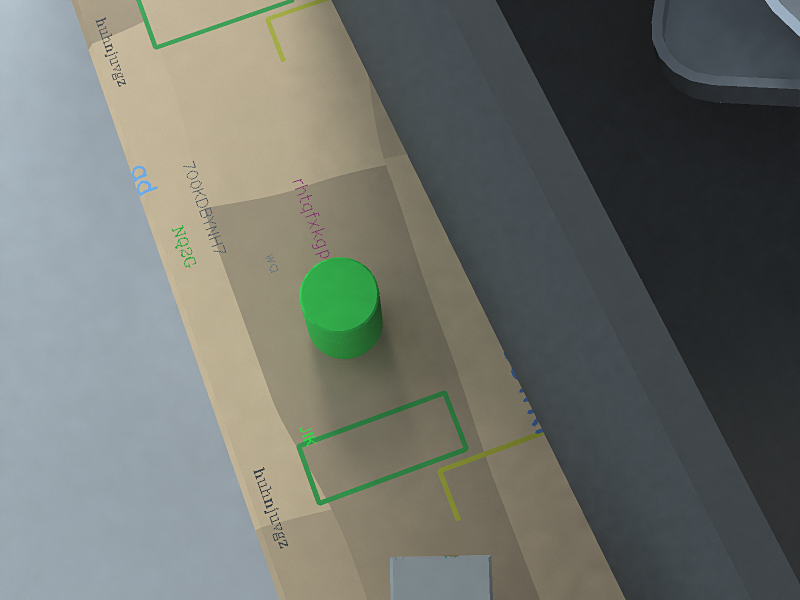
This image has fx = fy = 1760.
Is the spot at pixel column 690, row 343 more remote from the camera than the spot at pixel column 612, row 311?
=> yes
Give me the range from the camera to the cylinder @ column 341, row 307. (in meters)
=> 0.534 m
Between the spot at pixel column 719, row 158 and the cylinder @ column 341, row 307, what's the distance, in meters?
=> 0.138 m
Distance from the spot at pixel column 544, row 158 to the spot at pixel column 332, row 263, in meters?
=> 0.150 m
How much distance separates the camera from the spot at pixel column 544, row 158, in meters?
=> 0.400 m
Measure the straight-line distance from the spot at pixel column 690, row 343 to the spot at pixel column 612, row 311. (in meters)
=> 0.176 m
